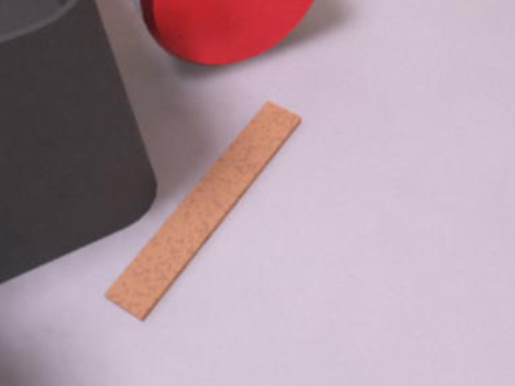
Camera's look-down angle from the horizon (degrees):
57
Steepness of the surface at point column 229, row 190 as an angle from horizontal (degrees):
0
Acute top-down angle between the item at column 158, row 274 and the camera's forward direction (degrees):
38
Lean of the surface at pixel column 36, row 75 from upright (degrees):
0
